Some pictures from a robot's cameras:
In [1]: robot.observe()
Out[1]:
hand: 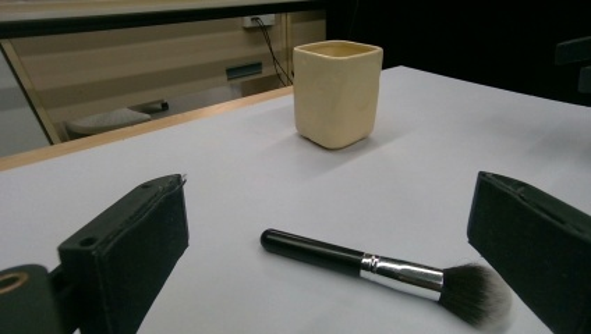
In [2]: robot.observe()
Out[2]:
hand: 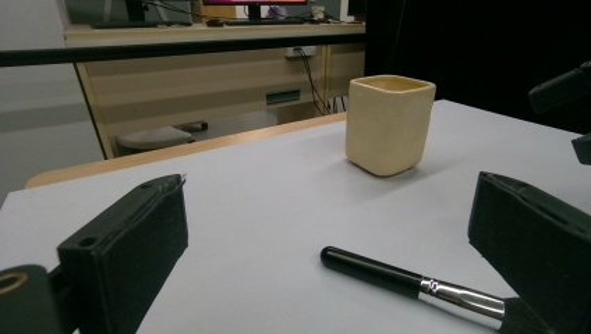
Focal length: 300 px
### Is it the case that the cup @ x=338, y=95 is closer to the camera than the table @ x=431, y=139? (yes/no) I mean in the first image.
Yes

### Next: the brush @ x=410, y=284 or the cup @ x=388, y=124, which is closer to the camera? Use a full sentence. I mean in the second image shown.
From the camera's viewpoint, the closer of the brush @ x=410, y=284 and the cup @ x=388, y=124 is the brush.

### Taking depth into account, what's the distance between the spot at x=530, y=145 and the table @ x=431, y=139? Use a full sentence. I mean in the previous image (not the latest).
The direct distance between the spot at x=530, y=145 and the table @ x=431, y=139 works out to 4.6 inches.

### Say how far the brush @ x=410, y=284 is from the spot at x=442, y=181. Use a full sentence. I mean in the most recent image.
The real-world distance between the brush @ x=410, y=284 and the spot at x=442, y=181 is approximately 7.8 inches.

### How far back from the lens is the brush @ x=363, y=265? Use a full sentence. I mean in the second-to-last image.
Along the camera's viewing axis, the brush @ x=363, y=265 is 8.1 inches out.

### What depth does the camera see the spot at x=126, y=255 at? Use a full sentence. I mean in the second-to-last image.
Looking through the camera, the spot at x=126, y=255 is about 2.5 inches away.

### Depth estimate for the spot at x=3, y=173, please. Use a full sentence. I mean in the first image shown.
From the look of it, the spot at x=3, y=173 is 13.3 inches from the camera.

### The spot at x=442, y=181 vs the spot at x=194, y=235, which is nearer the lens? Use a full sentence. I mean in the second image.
In the comparison between the spot at x=442, y=181 and the spot at x=194, y=235, the closer to the camera is the spot at x=194, y=235.

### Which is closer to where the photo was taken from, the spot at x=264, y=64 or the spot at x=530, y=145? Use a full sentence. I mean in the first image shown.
Comparing the spot at x=264, y=64 with the spot at x=530, y=145, the nearer to the camera is the spot at x=530, y=145.

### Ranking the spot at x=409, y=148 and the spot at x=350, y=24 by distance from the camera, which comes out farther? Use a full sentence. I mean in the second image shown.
Of the two, the spot at x=409, y=148 and the spot at x=350, y=24, the farther is the spot at x=350, y=24.

